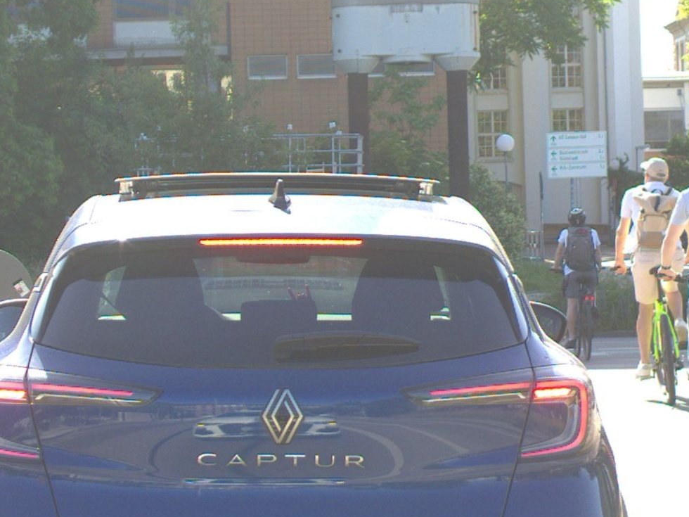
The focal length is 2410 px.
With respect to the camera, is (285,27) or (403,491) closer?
(403,491)

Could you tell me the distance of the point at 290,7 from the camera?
7945cm

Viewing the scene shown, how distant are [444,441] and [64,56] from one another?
59.1 meters

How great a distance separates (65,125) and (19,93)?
778 centimetres

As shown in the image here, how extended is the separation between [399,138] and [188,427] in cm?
5830

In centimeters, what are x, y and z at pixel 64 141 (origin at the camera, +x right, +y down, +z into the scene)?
(-633, -263, 5453)

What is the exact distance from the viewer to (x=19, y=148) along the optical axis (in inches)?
2107

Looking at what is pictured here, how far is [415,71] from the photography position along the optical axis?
67295 mm

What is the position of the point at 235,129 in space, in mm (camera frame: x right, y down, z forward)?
(-1852, -2195, 41187)

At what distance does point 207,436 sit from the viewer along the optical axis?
5.64m

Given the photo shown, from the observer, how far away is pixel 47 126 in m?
54.6

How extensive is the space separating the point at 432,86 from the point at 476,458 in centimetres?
6150

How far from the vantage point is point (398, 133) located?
63.9 metres

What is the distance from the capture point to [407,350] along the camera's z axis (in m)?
5.68

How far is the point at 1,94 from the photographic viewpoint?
52741mm

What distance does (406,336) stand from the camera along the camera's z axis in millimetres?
5791

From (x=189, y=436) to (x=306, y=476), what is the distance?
0.31 metres

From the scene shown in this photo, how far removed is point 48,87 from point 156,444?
58.2 meters

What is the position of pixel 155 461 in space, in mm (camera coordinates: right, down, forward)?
(-445, 472, 5658)

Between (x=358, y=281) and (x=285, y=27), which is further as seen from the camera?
(x=285, y=27)
